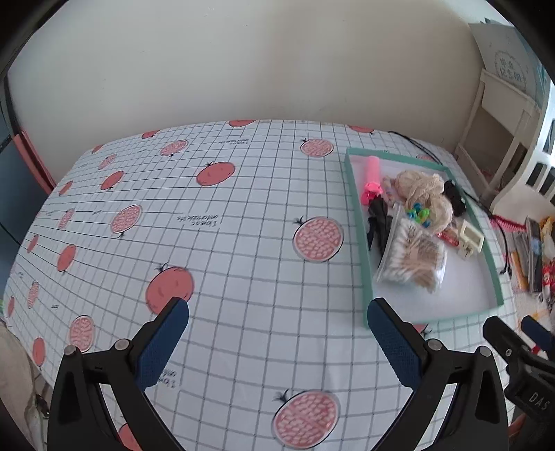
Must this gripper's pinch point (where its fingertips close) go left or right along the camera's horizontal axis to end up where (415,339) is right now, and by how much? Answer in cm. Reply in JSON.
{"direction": "right", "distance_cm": 5.6}

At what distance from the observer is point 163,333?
0.077 m

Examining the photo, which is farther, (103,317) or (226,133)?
(226,133)

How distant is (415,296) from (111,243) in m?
0.441

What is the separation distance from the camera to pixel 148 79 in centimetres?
40.7

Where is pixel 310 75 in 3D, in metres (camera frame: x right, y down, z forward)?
(0.083, -0.392, 0.400)

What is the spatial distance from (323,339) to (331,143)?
0.352m

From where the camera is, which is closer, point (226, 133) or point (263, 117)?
point (226, 133)

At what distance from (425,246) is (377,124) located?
0.440 metres

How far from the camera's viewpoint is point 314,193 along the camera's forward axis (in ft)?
1.000

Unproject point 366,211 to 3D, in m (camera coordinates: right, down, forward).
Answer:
(0.126, -0.038, 0.280)

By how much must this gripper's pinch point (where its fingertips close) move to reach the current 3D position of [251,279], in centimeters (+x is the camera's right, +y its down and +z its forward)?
(-2.8, 1.1, 10.4)

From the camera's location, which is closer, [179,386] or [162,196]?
[179,386]

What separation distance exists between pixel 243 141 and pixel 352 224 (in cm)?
27.5

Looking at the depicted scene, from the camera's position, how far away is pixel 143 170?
0.373m

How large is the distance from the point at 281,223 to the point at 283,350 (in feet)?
0.506

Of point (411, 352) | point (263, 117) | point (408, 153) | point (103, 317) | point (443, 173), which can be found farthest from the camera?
point (263, 117)

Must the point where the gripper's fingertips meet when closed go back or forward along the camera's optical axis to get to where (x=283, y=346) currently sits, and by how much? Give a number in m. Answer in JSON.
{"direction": "forward", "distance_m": 0.062}

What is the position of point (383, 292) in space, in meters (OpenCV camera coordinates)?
(0.121, 0.062, 0.214)

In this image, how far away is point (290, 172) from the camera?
33.3 cm

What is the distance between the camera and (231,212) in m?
0.291

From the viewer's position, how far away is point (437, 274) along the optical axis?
17.6 cm

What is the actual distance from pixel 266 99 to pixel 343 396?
607 millimetres

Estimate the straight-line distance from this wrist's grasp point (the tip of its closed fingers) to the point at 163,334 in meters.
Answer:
0.073

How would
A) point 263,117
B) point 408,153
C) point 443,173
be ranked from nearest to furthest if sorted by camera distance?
point 443,173 → point 408,153 → point 263,117

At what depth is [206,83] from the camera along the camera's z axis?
43.4 centimetres

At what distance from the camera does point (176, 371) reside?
0.175 metres
